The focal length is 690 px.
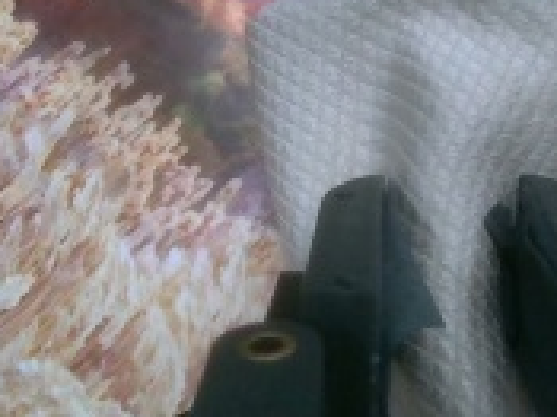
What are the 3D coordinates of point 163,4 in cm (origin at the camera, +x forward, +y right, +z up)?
(14.5, -2.3, 4.2)

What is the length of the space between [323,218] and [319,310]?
0.02 m

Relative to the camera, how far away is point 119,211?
12.7 centimetres

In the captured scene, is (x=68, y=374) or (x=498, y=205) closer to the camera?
(x=498, y=205)

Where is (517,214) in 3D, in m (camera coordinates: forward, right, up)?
(0.086, 0.031, -0.001)

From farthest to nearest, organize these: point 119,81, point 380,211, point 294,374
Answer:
point 119,81, point 380,211, point 294,374

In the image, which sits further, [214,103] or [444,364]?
[214,103]

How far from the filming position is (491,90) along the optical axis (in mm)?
88

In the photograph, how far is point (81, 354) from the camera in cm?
11.8

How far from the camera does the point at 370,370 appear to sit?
7.1cm

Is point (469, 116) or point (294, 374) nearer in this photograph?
point (294, 374)

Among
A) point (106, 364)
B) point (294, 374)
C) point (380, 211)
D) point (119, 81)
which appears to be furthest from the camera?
point (119, 81)

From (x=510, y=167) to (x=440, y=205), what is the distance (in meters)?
0.01

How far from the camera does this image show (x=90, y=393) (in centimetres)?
11.5

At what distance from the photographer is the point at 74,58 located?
0.14 meters

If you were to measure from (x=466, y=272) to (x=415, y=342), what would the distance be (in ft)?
0.04

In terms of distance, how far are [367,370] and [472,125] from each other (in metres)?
0.04

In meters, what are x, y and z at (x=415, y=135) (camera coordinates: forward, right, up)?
(0.091, 0.018, 0.010)

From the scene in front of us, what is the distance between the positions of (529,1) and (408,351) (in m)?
0.05

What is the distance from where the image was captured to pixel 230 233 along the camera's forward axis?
122 mm

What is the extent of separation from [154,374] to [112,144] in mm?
43

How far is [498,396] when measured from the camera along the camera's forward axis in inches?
3.15

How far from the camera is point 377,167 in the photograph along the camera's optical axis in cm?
9.5
